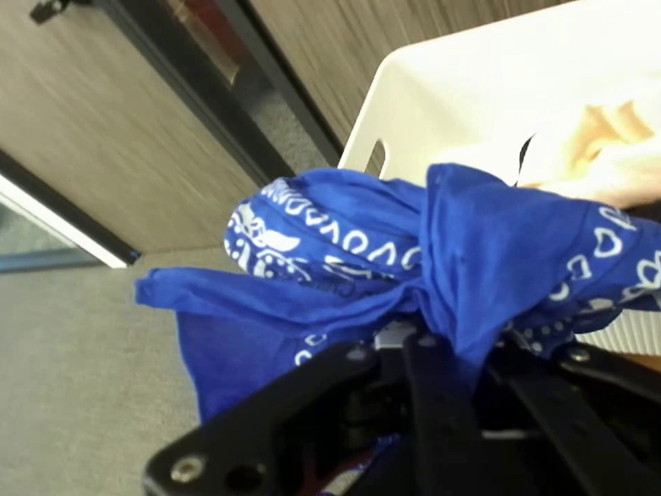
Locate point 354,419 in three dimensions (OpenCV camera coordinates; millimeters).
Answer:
(6, 41, 120)

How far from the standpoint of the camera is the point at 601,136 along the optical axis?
0.408 metres

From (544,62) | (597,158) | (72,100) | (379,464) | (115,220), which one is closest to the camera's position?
(379,464)

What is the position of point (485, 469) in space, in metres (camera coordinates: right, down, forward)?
(0.023, 0.033, 0.076)

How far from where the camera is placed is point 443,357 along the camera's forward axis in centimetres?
11.7

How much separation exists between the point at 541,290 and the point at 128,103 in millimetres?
1495

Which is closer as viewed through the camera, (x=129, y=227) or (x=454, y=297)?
(x=454, y=297)

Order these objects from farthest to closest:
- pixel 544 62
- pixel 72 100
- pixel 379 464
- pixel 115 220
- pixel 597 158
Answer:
pixel 115 220 → pixel 72 100 → pixel 544 62 → pixel 597 158 → pixel 379 464

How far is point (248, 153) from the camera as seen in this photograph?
4.713 ft

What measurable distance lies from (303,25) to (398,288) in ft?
2.792

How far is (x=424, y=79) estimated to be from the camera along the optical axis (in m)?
0.662

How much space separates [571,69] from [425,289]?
0.536 metres

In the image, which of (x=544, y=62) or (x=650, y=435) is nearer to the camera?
(x=650, y=435)

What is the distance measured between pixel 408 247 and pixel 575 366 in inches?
1.93

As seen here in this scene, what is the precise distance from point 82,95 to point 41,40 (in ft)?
0.594

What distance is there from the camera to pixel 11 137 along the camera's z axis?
5.629ft

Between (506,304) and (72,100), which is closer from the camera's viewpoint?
(506,304)

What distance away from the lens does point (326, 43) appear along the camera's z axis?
90.2 cm

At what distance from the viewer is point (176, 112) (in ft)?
4.597

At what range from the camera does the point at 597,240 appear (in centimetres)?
11.5

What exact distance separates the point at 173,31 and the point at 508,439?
4.212 feet

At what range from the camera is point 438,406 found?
0.309ft

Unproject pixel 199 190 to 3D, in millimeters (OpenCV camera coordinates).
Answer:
(-444, -195, 1725)
